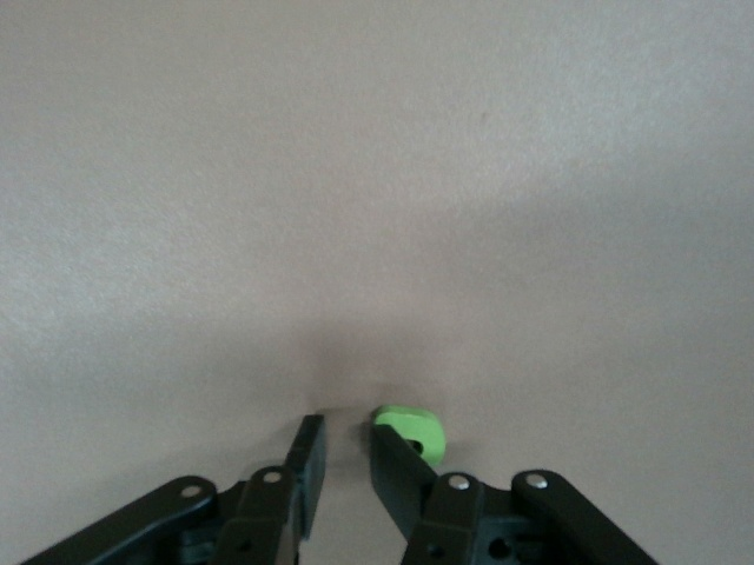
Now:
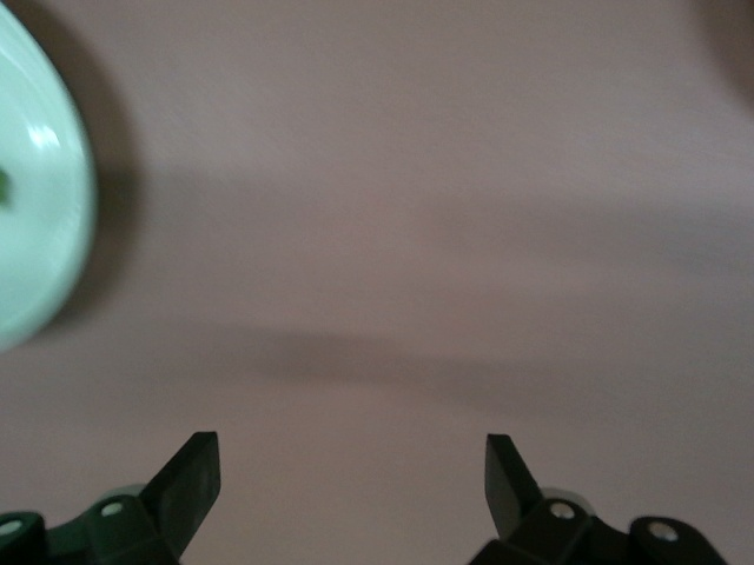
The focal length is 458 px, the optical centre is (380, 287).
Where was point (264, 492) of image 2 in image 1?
out of view
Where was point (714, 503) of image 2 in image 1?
[220, 433]
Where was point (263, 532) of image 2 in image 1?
out of view
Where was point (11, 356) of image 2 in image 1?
out of view
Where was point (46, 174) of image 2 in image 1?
out of view
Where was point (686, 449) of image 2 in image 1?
[132, 364]
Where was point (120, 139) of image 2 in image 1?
out of view
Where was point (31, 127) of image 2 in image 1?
out of view
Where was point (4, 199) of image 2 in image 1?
out of view
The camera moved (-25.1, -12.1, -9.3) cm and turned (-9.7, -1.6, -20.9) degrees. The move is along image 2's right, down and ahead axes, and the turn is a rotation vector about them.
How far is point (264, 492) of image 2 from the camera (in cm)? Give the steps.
Same point in image 1: out of view, so can't triangulate
Depth ≈ 28.2 cm
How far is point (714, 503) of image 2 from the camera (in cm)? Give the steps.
Same point in image 1: (220, 433)
Lens distortion: small
With the camera's turn undone = (220, 433) rotated by (9.7, 1.6, 20.9) degrees = (212, 291)
Shift in x = 212 − 714 = -502 px
Pixels from centre = 212 − 380 = -168 px
Depth = (focal length × move right − pixels from centre × move ahead) ÷ shift = (458 × (-25.1) − (-168) × (-9.3)) ÷ (-502) = (-11495.8 − 1562.4) ÷ (-502) = -13058.2 ÷ (-502) = 26.0 cm
